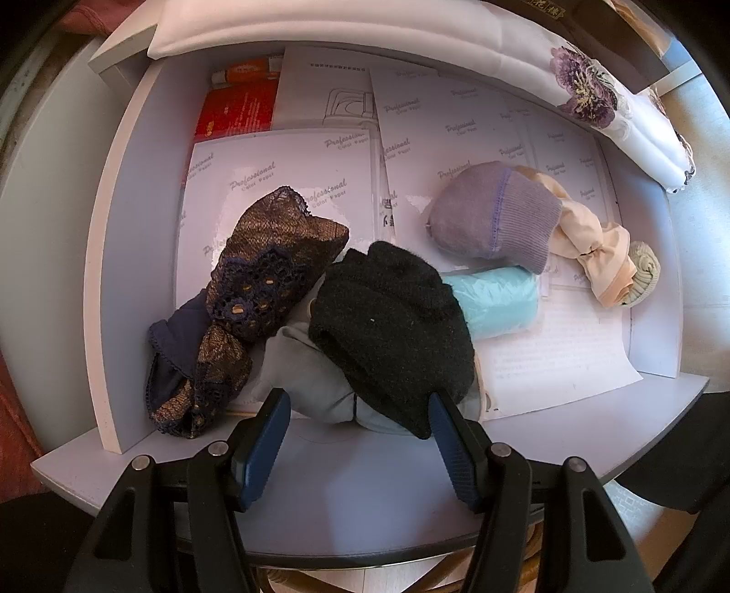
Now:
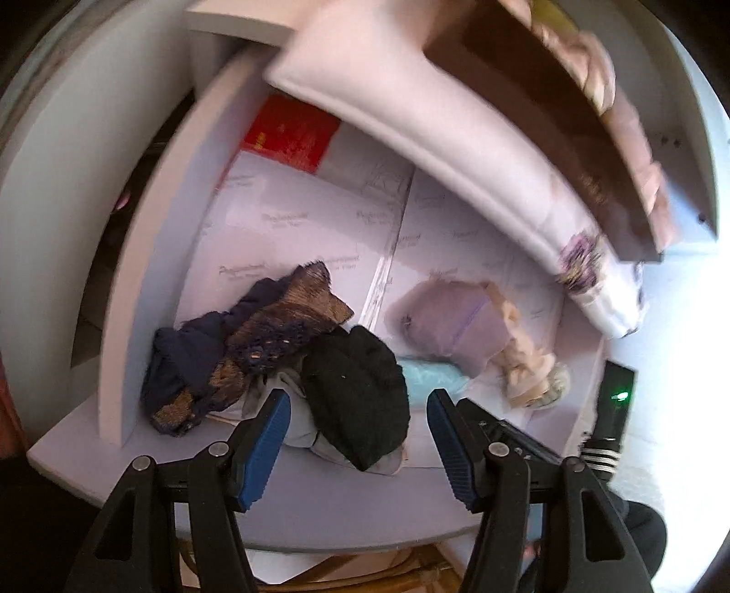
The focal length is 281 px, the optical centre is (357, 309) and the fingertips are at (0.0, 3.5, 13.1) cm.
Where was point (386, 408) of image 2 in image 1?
[441, 347]
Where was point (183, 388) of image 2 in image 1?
[183, 380]
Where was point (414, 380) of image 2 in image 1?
[470, 300]
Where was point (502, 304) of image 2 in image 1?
[536, 176]
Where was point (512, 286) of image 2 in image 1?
[544, 168]
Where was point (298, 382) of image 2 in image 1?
[309, 335]
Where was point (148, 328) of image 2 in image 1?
[138, 325]
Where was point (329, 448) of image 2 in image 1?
[376, 415]
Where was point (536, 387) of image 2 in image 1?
[622, 270]
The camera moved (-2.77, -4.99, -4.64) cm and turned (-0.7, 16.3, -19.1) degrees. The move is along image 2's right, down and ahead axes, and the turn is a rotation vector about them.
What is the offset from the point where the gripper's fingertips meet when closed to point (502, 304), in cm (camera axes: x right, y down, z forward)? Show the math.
Same point in image 1: (536, 176)
Lens distortion: too large to triangulate
Estimated depth ≈ 20.4 cm
Right of the camera ≈ 11.6 cm
Down from the camera ≈ -0.4 cm
Offset = (right, down, depth) - fingertips = (11.6, -0.4, 20.4) - (0.0, 3.5, 13.1) = (11.6, -3.9, 7.3) cm
Is that point where the fingertips would close? no
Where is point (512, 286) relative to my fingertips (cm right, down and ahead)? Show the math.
Same point in image 1: (544, 168)
Lens distortion: too large to triangulate
Estimated depth ≈ 27.2 cm
Right of the camera ≈ 16.8 cm
Down from the camera ≈ -2.6 cm
Offset = (right, down, depth) - fingertips = (16.8, -2.6, 27.2) - (0.0, 3.5, 13.1) = (16.8, -6.1, 14.1) cm
Is that point where the fingertips would close? no
